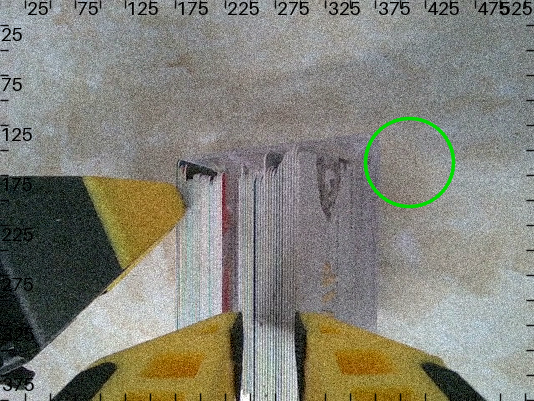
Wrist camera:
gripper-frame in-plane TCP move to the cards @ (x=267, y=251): left: 0.0 cm and up: 0.7 cm
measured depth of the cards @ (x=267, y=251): 11.5 cm
